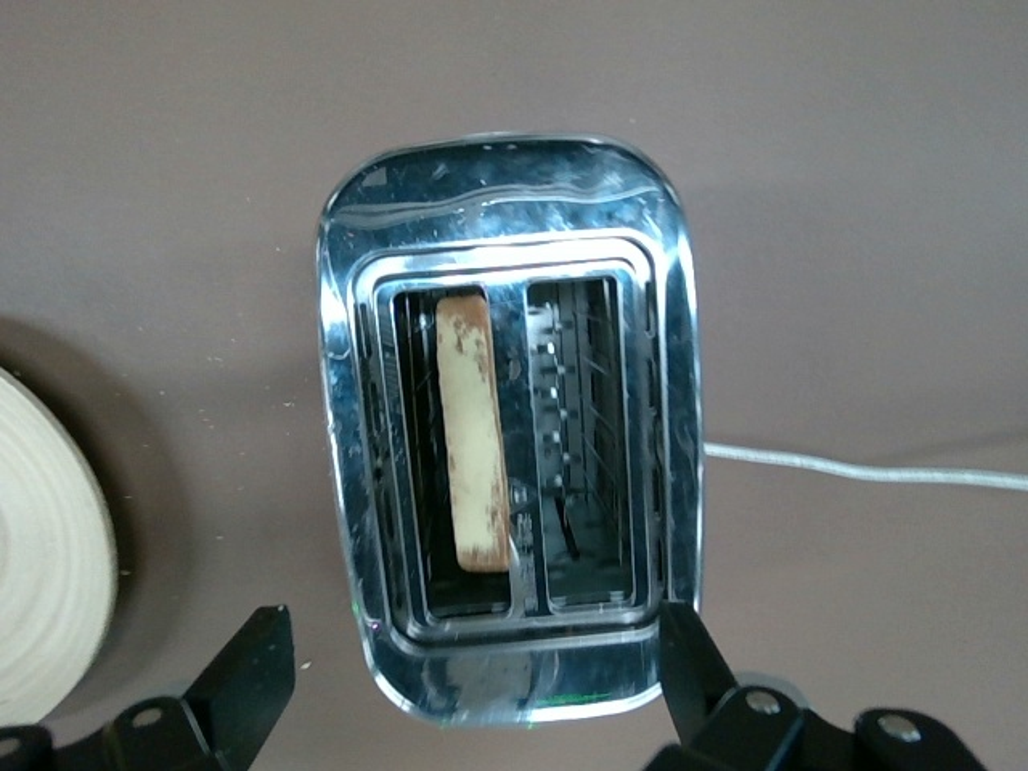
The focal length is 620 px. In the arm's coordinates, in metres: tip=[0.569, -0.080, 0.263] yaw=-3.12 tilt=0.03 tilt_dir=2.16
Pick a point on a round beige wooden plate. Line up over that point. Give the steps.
Round beige wooden plate: pixel (58, 562)
Where the gripper would land: (485, 512)
Error right in the picture ≈ -0.288 m
Error up in the picture ≈ -0.084 m
Picture right, in the arm's axes = (cos(yaw), sin(yaw)) = (cos(-3.12), sin(-3.12)) = (-1.000, -0.022)
Picture up, in the arm's axes = (-sin(yaw), cos(yaw)) = (0.022, -1.000)
Move = error right × picture right + error up × picture up = -0.288 × (-1.000, -0.022) + (-0.084) × (0.022, -1.000) = (0.286, 0.090) m
Target = tip + move = (0.569, -0.080) + (0.286, 0.090) = (0.855, 0.010) m
Distance to move = √(0.286² + 0.090²) = 0.300 m
Lined up to begin with (within 0.02 m)? 0.300 ≥ 0.02, so no
